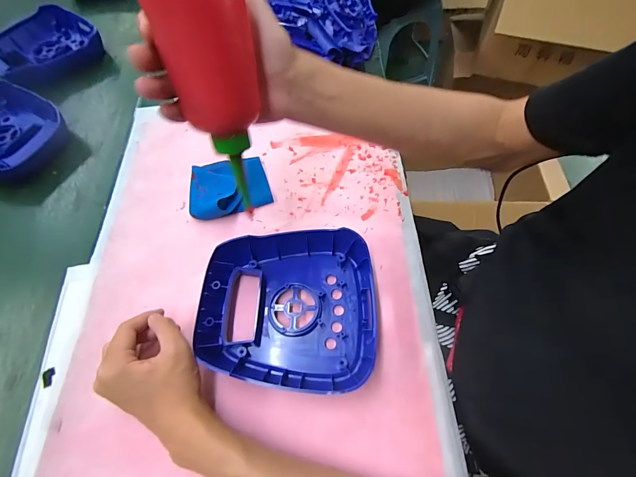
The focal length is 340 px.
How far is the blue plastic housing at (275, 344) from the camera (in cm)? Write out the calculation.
Endpoints: (196, 313), (377, 312)
Physical size ~ 19.4 cm
Apparent size = sqrt((377 - 196)**2 + (313 - 312)**2) = 181 px
Distance = focal length * physical size / apparent size = 340 * 19.4 / 181 = 36.4 cm
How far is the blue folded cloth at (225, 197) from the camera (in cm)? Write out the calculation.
Endpoints: (189, 196), (268, 182)
Physical size ~ 10.6 cm
Apparent size = sqrt((268 - 189)**2 + (196 - 182)**2) = 80 px
Distance = focal length * physical size / apparent size = 340 * 10.6 / 80 = 45.0 cm
